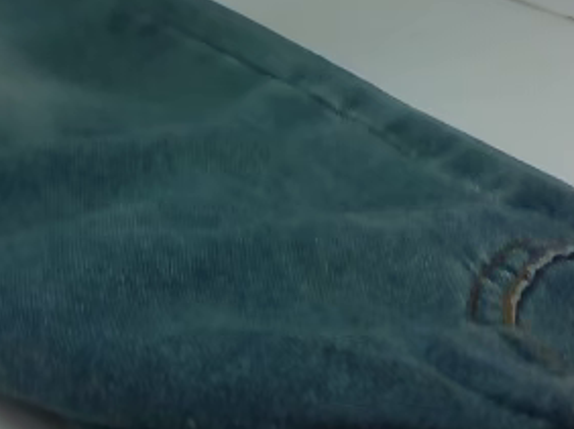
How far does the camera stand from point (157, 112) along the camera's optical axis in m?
0.38

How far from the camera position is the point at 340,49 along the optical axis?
18.75 inches

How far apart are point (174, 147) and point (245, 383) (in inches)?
4.62

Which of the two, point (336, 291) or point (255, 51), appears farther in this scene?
point (255, 51)

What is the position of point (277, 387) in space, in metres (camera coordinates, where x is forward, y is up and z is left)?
(0.247, -0.034, 0.002)

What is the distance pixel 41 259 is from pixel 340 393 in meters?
0.09

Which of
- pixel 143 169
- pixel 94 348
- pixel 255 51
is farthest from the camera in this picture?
pixel 255 51

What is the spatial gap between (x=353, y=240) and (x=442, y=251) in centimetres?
2.1

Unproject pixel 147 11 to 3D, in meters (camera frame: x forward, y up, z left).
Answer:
(0.459, 0.077, 0.052)

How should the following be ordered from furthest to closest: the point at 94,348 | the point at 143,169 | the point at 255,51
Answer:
the point at 255,51 → the point at 143,169 → the point at 94,348

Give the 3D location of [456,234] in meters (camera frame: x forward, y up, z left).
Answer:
(0.306, -0.005, -0.041)

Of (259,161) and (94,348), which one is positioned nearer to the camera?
(94,348)

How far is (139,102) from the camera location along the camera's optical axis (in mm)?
390

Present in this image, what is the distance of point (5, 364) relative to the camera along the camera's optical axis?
27.1 cm

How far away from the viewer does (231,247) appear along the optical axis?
0.29 m

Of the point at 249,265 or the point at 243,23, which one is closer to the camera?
the point at 249,265

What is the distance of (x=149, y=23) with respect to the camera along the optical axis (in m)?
0.45

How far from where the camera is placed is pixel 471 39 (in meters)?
0.50

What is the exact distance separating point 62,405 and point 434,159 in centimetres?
15.5

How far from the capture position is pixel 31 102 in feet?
1.23

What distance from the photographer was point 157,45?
43.6cm

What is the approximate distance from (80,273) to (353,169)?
0.11 meters

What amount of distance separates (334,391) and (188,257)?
0.200ft
